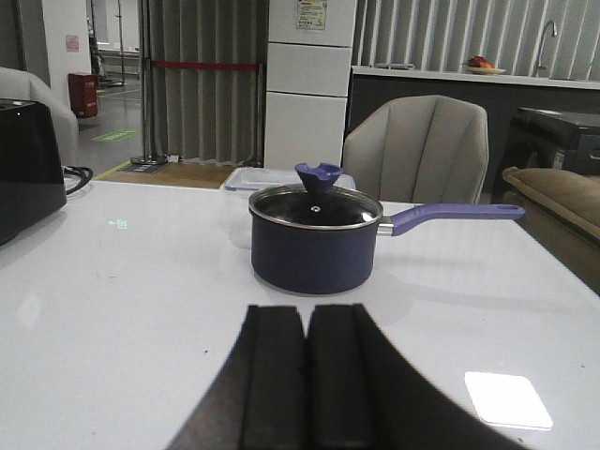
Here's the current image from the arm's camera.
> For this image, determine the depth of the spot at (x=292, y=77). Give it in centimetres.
318.5cm
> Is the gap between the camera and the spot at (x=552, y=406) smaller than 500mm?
Yes
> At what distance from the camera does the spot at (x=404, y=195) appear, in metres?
1.616m
